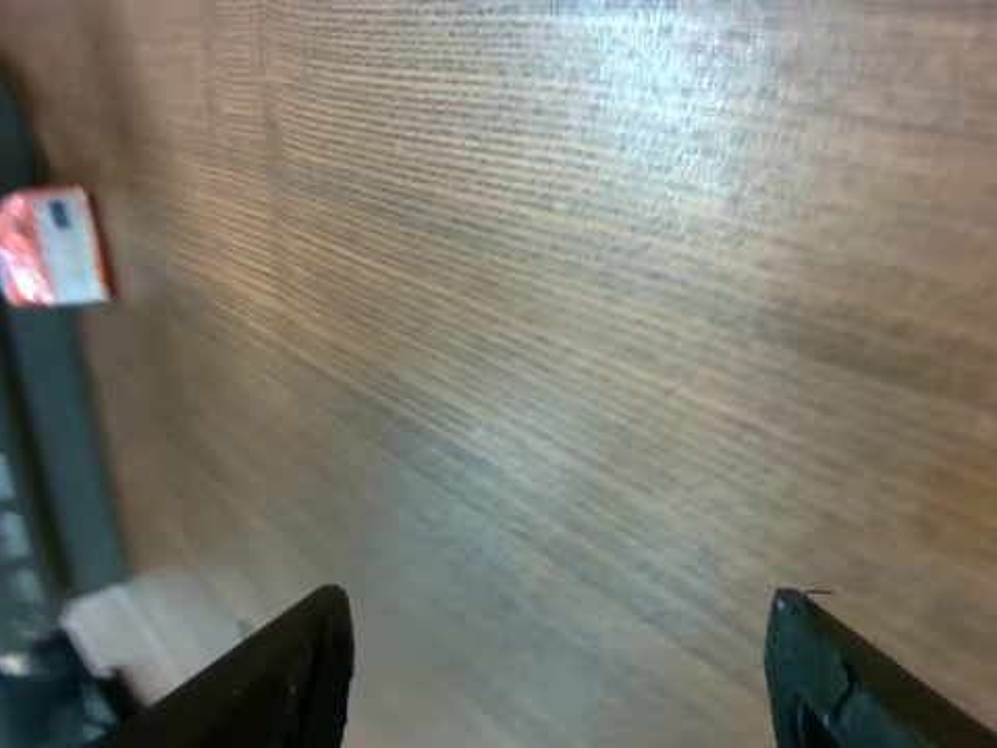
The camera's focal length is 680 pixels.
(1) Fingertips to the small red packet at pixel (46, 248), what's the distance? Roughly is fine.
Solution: It measures 32cm.
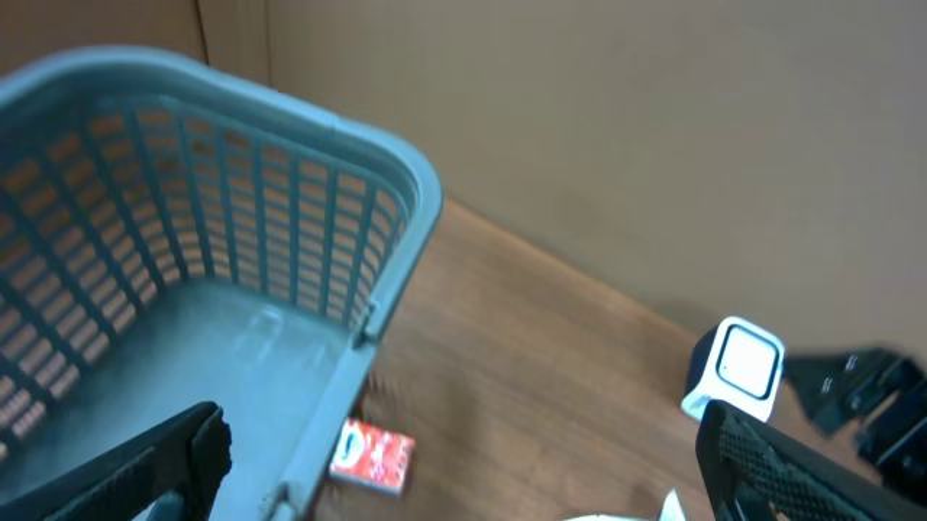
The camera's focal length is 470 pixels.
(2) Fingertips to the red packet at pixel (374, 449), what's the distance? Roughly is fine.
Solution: It measures 41cm.
